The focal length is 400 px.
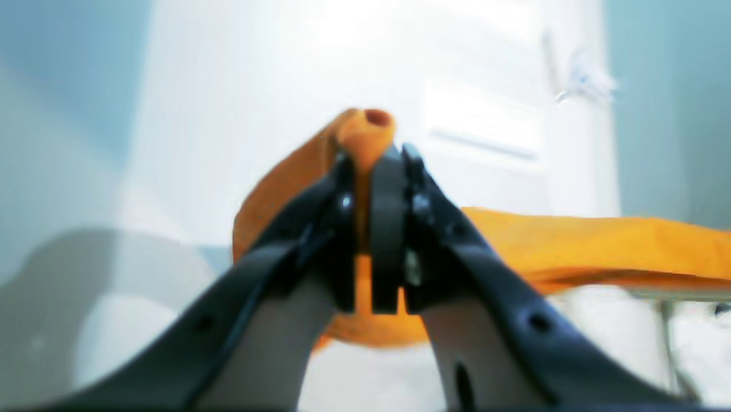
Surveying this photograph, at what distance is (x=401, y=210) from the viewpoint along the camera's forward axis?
95 mm

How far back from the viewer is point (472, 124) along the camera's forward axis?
1.903 feet

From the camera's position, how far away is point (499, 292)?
67 mm

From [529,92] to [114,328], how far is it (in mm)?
641

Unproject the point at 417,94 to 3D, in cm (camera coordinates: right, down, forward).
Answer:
(7.2, -15.3, 54.3)

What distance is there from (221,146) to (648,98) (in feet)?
2.59

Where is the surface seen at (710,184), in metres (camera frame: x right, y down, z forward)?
(0.589, -0.037, 0.658)

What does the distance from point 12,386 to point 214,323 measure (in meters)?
0.35

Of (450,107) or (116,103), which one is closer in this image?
(116,103)

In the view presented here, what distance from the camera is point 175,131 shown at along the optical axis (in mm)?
387

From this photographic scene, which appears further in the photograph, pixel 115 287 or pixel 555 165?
pixel 555 165

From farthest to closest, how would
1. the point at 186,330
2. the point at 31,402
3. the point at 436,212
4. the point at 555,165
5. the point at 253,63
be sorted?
the point at 555,165
the point at 253,63
the point at 31,402
the point at 436,212
the point at 186,330

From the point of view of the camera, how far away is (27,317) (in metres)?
0.31

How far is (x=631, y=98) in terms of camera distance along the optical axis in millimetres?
776

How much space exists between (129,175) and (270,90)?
0.17 meters

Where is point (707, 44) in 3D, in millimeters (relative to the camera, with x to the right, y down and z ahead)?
(607, -287, 675)

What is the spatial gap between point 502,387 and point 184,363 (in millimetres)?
47

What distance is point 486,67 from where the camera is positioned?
2.014 ft

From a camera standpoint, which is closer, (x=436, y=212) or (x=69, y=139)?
(x=436, y=212)

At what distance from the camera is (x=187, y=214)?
14.93 inches

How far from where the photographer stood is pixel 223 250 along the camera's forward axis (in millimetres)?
387

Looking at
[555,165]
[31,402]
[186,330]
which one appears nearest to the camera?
[186,330]
